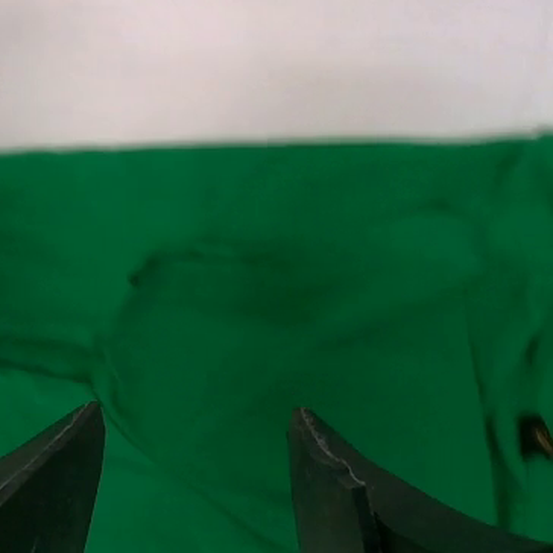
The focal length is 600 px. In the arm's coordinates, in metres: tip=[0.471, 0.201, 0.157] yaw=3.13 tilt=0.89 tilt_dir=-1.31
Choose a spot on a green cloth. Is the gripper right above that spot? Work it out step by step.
Green cloth: pixel (429, 293)
Going straight down, the gripper lands at: (294, 382)
Offset right in the image ≈ 0.059 m
Offset up in the image ≈ 0.040 m
Image right, in the arm's axes = (cos(yaw), sin(yaw)) = (cos(3.13), sin(3.13)) = (-1.000, 0.012)
Image up, in the arm's axes = (-sin(yaw), cos(yaw)) = (-0.012, -1.000)
Move = offset right × image right + offset up × image up = 0.059 × (-1.000, 0.012) + 0.040 × (-0.012, -1.000) = (-0.059, -0.039) m
Goal = tip + move = (0.471, 0.201) + (-0.059, -0.039) = (0.412, 0.162) m
Length of the move = √((-0.059)² + (-0.039)²) = 0.071 m
Lined up (within 0.02 m)? 0.071 ≥ 0.02, so no
